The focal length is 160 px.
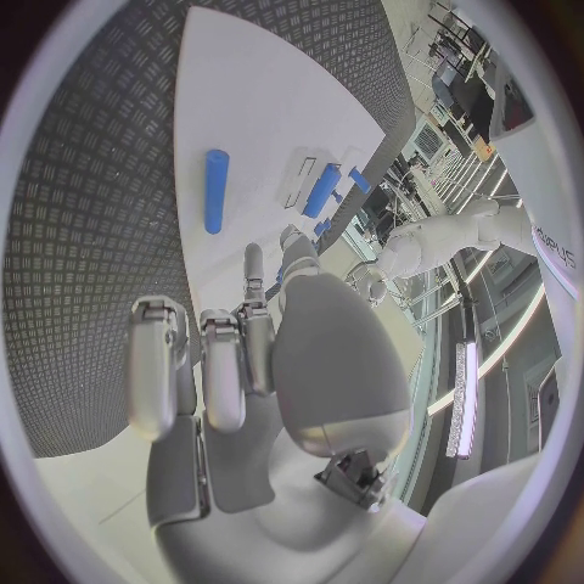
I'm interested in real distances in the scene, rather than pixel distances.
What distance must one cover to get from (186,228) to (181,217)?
0.037 ft

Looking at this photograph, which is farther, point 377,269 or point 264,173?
point 377,269

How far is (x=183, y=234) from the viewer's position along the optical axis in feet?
0.370

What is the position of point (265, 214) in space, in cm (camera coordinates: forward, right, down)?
(18.2, -2.3, -7.2)

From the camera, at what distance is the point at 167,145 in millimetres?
61

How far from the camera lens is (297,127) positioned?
0.374 ft

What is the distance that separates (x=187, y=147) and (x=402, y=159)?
854 mm

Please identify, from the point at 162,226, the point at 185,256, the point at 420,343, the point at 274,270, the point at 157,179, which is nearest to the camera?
the point at 157,179

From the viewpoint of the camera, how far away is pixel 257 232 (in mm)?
198

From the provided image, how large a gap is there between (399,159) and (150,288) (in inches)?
35.54

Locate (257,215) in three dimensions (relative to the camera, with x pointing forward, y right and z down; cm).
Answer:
(17.2, -3.1, -6.7)

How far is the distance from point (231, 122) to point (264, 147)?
1.48 inches

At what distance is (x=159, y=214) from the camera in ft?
0.284

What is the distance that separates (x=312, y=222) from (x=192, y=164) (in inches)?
10.19

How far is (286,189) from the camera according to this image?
0.536 feet

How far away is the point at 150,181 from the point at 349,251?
1.286m

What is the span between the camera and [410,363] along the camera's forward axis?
1.113m

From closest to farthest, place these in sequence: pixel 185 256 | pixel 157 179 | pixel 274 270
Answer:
1. pixel 157 179
2. pixel 185 256
3. pixel 274 270

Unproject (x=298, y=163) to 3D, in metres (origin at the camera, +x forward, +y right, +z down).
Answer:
(0.139, 0.012, -0.099)

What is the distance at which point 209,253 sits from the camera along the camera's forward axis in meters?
0.156

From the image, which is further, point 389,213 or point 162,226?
point 389,213

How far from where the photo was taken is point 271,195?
163 mm

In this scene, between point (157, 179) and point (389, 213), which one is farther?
point (389, 213)
